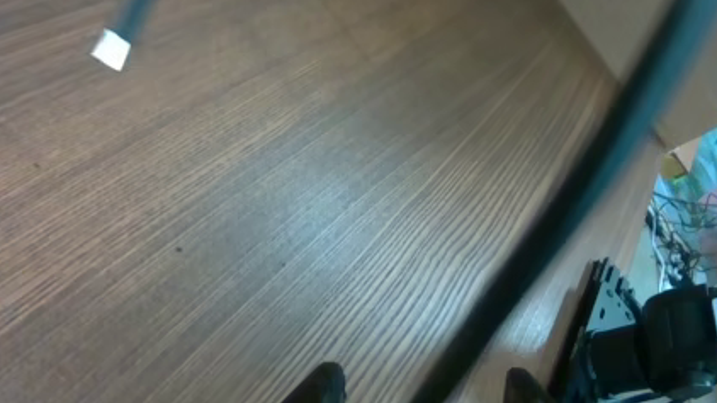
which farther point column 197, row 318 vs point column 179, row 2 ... point column 179, row 2
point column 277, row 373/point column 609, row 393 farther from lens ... point column 609, row 393
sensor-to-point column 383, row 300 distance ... 45.7 centimetres
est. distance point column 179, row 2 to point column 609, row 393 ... 52.4 centimetres
